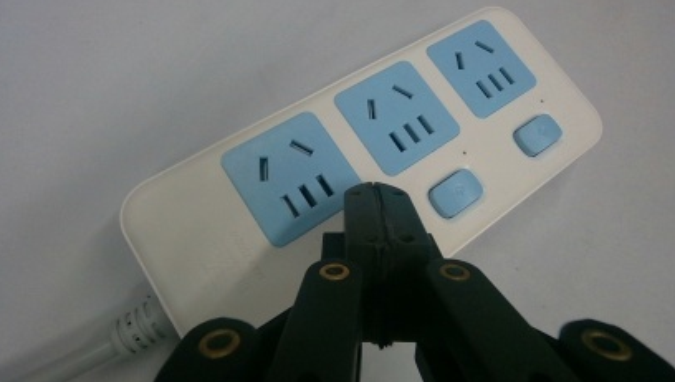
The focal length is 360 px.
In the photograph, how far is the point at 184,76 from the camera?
14.9 centimetres

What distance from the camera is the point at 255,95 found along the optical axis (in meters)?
0.151

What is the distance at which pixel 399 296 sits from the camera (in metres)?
0.077

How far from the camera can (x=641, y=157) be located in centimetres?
17.3

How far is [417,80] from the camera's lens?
130mm

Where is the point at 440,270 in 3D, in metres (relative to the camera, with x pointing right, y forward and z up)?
(0.021, 0.072, -0.016)

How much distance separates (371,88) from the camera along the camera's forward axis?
0.126 metres

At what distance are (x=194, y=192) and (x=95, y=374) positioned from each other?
0.226ft

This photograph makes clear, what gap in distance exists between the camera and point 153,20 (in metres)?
0.154

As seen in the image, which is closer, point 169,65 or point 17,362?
point 17,362

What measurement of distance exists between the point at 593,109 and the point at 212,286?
153mm

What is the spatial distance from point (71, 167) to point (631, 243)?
0.765 ft

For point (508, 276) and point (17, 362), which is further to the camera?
point (508, 276)

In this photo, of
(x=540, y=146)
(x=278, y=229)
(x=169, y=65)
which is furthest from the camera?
(x=169, y=65)

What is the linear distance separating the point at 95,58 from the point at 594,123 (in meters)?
0.200

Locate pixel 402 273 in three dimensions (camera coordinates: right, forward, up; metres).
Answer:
(0.014, 0.077, -0.018)

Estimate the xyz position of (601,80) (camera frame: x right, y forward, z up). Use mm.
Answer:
(136, 183, 57)

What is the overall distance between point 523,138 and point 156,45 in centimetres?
15.1

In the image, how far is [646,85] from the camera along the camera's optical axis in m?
0.187

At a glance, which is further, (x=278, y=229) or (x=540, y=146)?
(x=540, y=146)

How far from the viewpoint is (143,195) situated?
105 millimetres

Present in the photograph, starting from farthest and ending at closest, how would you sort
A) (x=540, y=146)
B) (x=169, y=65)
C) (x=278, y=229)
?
(x=169, y=65), (x=540, y=146), (x=278, y=229)

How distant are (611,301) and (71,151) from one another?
0.224 metres
